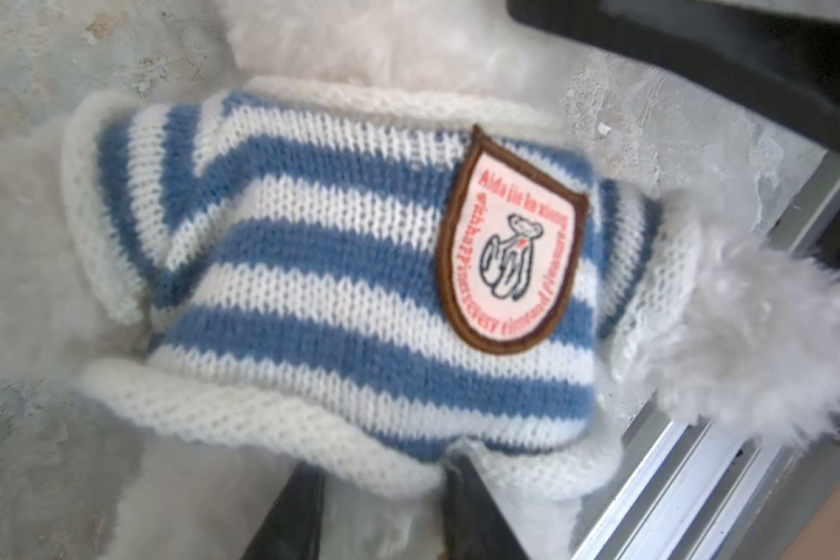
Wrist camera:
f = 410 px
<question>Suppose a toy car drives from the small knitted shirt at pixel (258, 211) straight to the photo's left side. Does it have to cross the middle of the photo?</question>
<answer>no</answer>
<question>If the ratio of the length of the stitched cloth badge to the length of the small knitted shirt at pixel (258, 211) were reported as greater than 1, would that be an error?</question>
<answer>yes</answer>
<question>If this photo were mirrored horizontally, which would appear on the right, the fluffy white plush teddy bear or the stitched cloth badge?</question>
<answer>the fluffy white plush teddy bear</answer>
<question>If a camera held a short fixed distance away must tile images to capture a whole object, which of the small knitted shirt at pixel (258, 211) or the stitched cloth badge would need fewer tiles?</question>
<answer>the stitched cloth badge</answer>
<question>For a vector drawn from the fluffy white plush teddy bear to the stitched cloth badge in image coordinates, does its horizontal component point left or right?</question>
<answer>right</answer>
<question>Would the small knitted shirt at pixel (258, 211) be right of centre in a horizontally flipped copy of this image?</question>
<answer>yes</answer>
